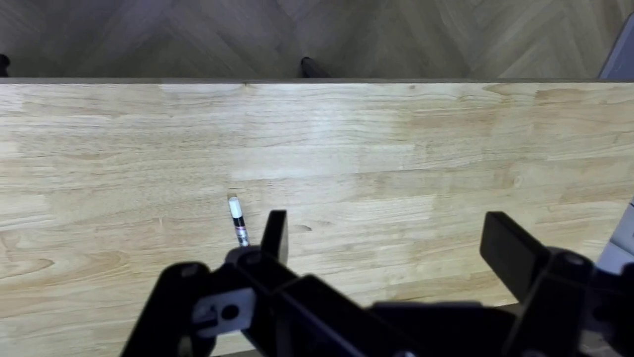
**Question:** Point to the pen.
**Answer:** [237, 219]

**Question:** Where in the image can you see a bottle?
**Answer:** No bottle in view, so I can't say.

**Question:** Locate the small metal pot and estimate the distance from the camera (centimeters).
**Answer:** I don't see a small metal pot.

